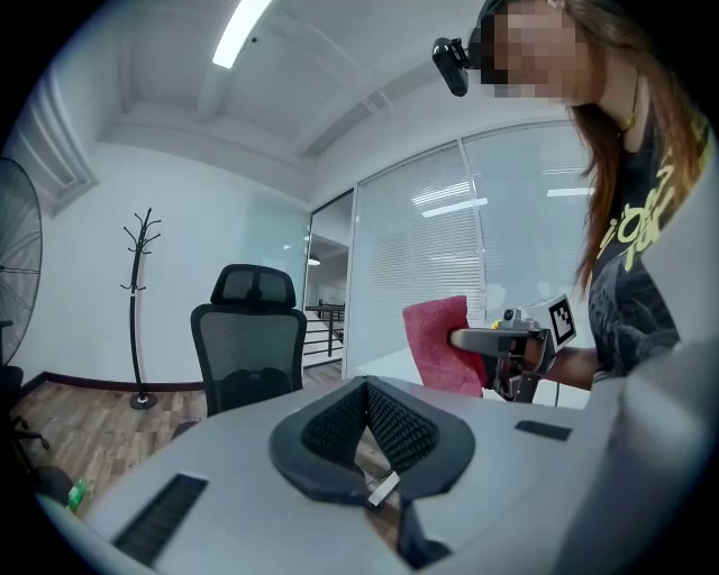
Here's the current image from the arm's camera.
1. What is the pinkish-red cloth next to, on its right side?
It is next to the hand-held gripper, which is holding it.
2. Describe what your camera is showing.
A fisheye view of an office with a mesh-backed chair, glass partitions with blinds, and a person with a head-mounted camera using a hand-held gripper to hold a cloth, with another gripper's dark jaws in the foreground.
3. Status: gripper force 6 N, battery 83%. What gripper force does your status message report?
6 N
4. Determine the distance from point x=319, y=153 to the chair at x=249, y=343. (Unit: m) Digits only.
3.04
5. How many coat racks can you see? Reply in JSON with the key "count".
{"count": 1}
6. Which has the lower depth value, point x=349, y=162 or point x=317, y=356?
point x=349, y=162
7. Tell me how far into the scene the chair at x=249, y=343 sits, measured from the camera. (Unit: m) Digits only.
0.68
8. How far from the camera would you say point x=329, y=179 is? (Unit: m) Digits only.
2.06
